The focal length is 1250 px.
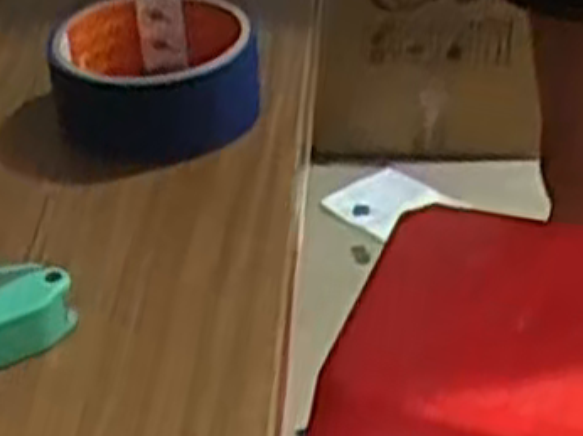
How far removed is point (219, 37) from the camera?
532mm

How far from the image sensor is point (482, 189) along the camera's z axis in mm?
1864

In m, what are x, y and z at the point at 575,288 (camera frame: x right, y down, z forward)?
(0.229, 0.058, 1.039)

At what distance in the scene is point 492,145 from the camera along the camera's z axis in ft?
5.778

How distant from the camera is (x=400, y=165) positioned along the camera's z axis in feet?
5.790

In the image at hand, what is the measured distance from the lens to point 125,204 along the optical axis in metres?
0.464

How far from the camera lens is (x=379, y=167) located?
1758 mm

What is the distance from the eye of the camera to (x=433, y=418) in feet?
2.761

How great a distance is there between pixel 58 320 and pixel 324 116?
1259 millimetres

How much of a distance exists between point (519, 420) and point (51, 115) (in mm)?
410

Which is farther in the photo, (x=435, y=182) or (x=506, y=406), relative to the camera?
(x=435, y=182)

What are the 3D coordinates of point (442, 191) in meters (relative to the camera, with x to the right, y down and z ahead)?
(0.219, -0.039, 1.856)

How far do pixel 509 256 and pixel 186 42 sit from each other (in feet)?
1.795

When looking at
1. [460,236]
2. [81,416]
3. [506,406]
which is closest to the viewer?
[81,416]

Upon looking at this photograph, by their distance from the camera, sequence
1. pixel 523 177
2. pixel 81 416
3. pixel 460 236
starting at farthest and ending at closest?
pixel 523 177 > pixel 460 236 > pixel 81 416

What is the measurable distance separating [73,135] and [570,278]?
60.3 centimetres

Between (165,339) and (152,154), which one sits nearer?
(165,339)

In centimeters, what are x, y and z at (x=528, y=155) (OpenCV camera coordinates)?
(33.0, -8.6, 179.9)

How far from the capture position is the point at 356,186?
1.744 meters

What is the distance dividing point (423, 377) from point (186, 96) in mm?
722

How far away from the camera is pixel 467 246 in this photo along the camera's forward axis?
1.032 meters

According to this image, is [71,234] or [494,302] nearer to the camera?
[71,234]

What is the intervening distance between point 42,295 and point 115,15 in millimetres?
184
